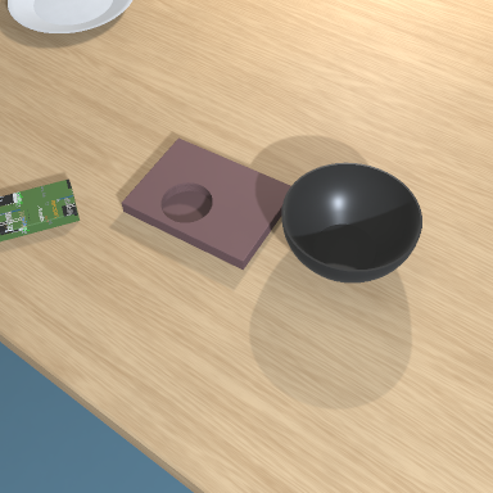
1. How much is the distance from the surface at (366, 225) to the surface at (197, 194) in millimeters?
151
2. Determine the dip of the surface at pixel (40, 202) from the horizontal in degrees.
0
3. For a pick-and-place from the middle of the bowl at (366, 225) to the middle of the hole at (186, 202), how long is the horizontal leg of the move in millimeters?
140
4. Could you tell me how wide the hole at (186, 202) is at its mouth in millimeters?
45
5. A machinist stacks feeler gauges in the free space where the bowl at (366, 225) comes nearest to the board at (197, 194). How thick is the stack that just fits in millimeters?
18
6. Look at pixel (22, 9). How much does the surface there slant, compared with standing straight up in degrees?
69
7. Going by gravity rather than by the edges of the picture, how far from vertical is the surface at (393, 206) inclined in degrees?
26
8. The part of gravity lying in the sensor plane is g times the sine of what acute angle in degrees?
36
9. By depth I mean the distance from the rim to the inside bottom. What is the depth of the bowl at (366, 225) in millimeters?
47
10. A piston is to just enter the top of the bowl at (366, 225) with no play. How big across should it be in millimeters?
105
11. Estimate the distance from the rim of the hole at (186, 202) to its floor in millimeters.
12
